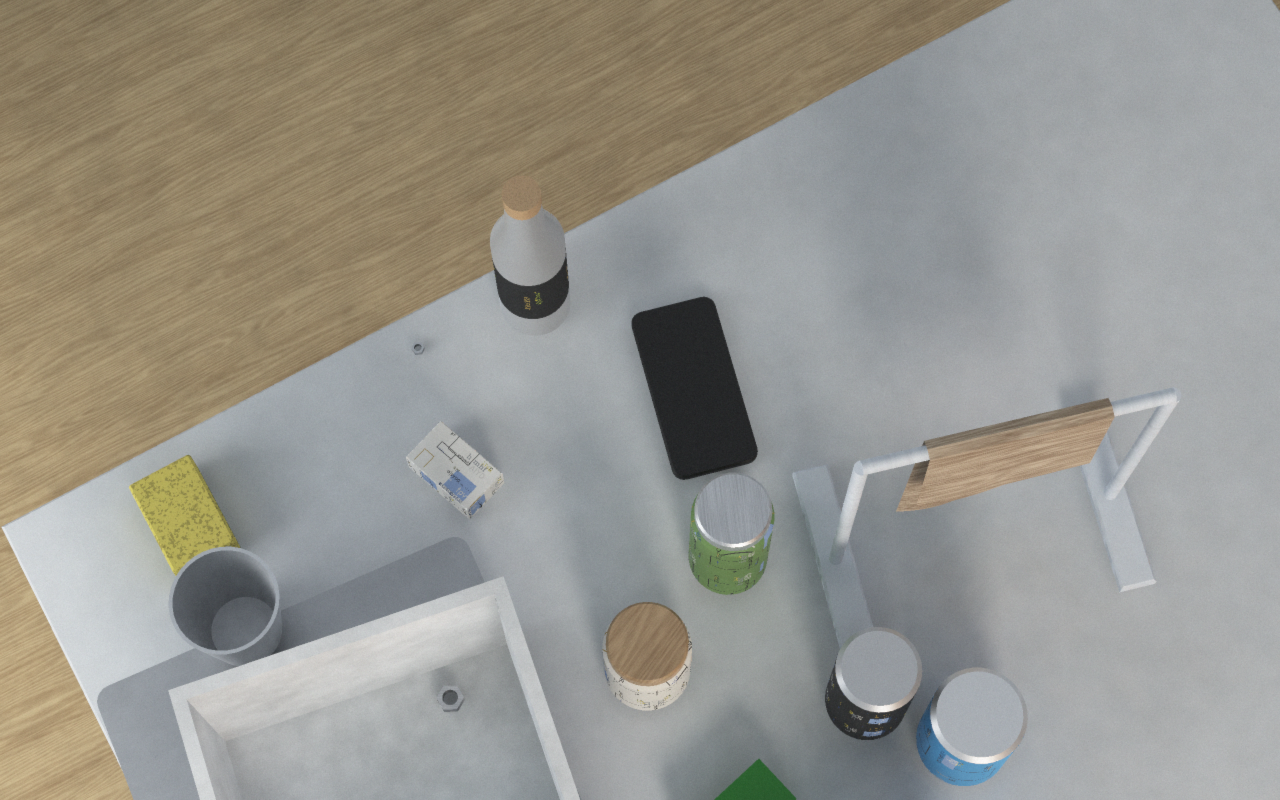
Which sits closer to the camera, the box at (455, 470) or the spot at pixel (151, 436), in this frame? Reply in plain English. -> Looks like the box at (455, 470).
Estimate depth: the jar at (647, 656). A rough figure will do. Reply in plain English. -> The camera is 1.8 metres from the jar at (647, 656).
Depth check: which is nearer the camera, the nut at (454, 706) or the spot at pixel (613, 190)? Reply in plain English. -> The nut at (454, 706), it seems.
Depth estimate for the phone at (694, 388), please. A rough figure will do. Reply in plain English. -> It's roughly 2.0 metres from the lens.
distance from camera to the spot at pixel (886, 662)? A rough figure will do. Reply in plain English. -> 1.8 metres, roughly.
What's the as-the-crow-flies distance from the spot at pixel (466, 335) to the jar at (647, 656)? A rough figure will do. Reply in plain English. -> approx 0.4 metres
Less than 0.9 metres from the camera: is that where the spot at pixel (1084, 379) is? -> no
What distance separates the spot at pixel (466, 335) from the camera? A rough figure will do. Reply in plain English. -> I'd say 2.0 metres.
